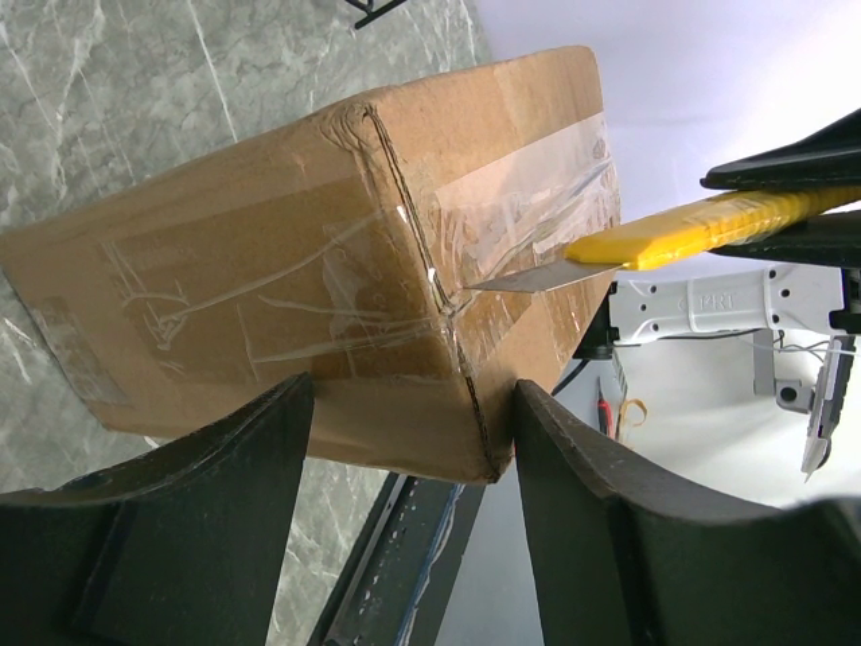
closest to fingertips? the yellow utility knife @ (655, 241) / the box @ (318, 248)
Options: the yellow utility knife | the box
=> the box
